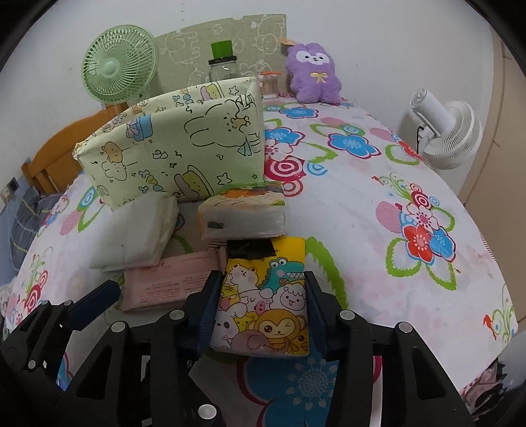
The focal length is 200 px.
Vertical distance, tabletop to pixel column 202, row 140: 6.5 centimeters.
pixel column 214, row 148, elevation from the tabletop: 5.6 centimeters.
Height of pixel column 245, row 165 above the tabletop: 3.7 centimeters.
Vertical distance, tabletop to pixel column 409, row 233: 0.0 centimeters.
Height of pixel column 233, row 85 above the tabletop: 8.8 centimeters.
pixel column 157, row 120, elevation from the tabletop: 9.2 centimeters.
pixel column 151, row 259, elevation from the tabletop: 1.6 centimeters.
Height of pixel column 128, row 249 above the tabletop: 2.3 centimeters.
